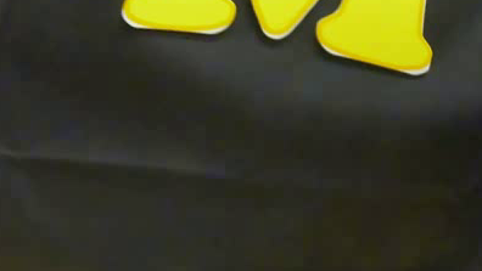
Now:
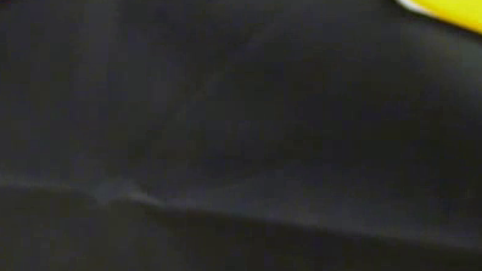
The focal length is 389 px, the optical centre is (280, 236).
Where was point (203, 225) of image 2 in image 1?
[39, 164]
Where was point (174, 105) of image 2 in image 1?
[22, 99]
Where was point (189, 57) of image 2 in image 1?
[28, 74]
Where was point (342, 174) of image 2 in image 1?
[108, 128]
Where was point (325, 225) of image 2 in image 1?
[103, 160]
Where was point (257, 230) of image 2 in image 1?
[66, 165]
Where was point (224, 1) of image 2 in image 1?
[45, 42]
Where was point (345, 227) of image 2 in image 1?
[115, 161]
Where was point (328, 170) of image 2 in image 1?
[99, 127]
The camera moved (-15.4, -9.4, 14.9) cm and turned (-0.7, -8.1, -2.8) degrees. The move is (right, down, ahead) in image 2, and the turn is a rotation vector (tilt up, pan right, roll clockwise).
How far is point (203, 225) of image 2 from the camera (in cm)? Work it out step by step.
Same point in image 1: (39, 164)
Lens distortion: too large to triangulate
Estimated depth ≈ 23.4 cm
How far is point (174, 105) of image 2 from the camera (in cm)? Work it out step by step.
Same point in image 1: (22, 99)
Lens distortion: too large to triangulate
Estimated depth ≈ 19.7 cm
